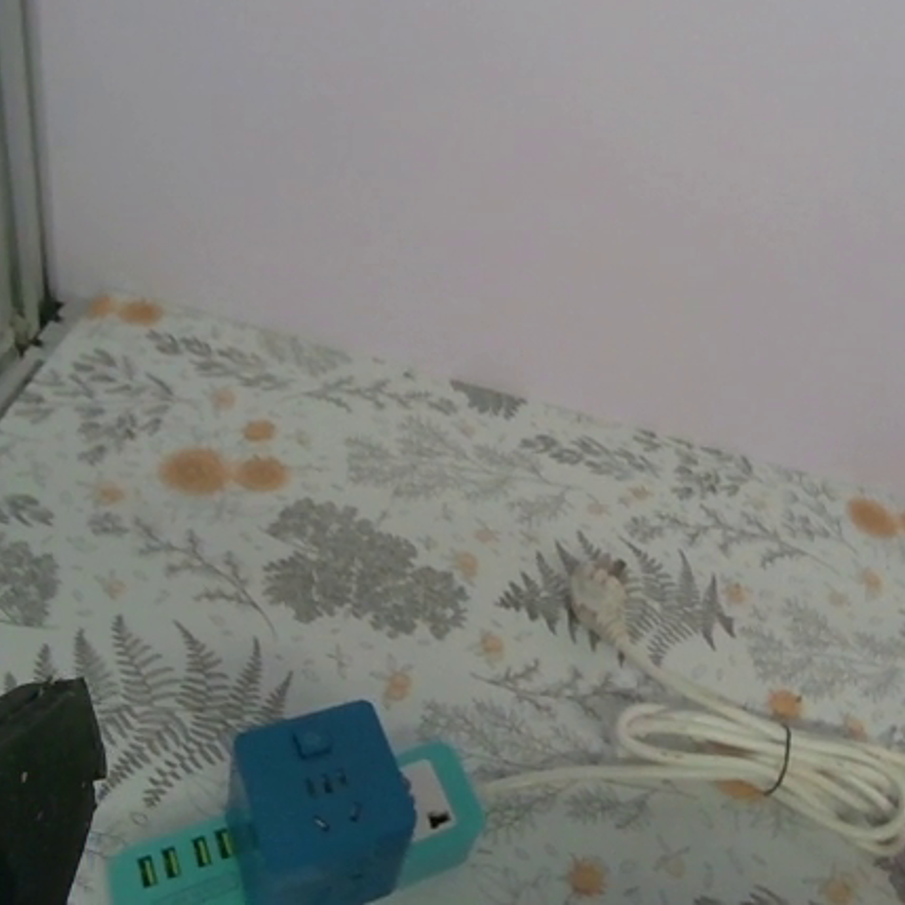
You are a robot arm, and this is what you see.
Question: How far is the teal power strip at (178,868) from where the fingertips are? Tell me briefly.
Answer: The teal power strip at (178,868) is located 34 centimetres from the end effector's fingertips.

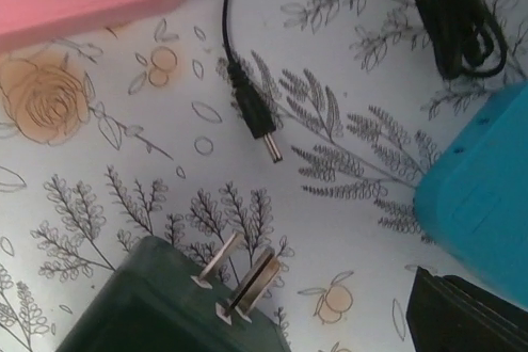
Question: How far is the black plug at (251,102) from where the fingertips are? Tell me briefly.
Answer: The black plug at (251,102) is located 8 centimetres from the end effector's fingertips.

